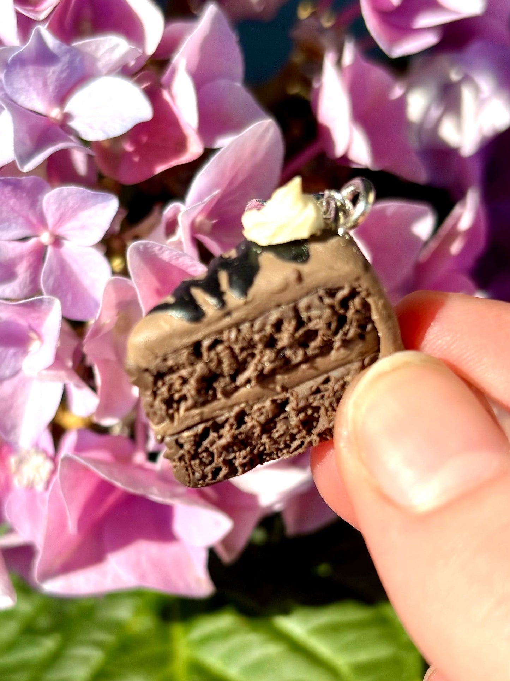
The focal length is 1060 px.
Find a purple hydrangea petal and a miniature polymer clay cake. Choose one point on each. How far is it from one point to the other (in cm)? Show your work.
Purple hydrangea petal: at (113, 350), depth ≈ 11.7 cm
Miniature polymer clay cake: at (262, 341), depth ≈ 10.5 cm
Offset across the image ≈ 1.6 cm
Depth offset = 11.7 - 10.5 = 1.2 cm
Straight-line distance = √(offset across the image² + depth offset²) = √(1.6² + 1.2²) = 2.0 cm
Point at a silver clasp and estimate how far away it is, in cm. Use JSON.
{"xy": [347, 204], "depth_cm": 11.3}
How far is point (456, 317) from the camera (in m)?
0.128
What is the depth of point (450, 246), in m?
0.132
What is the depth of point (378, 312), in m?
0.106
